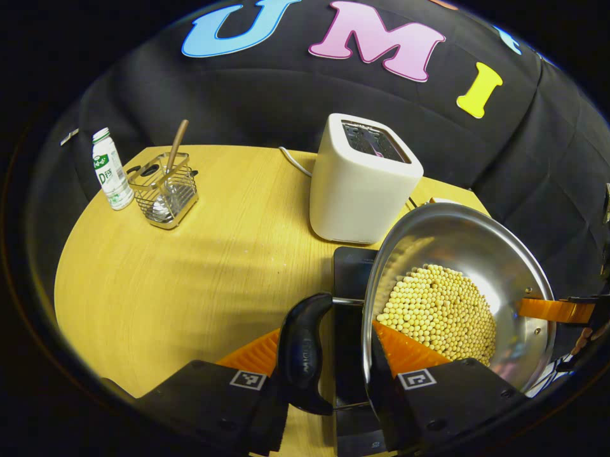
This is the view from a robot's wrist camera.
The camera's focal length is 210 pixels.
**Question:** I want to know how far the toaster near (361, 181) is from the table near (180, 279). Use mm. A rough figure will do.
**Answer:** 279 millimetres

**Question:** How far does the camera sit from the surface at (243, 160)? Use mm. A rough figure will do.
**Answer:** 459 millimetres

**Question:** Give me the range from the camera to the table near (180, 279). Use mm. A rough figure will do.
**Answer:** 239 millimetres

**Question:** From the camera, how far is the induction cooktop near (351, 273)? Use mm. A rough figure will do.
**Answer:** 223 millimetres

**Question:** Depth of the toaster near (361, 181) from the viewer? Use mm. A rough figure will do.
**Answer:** 217 millimetres

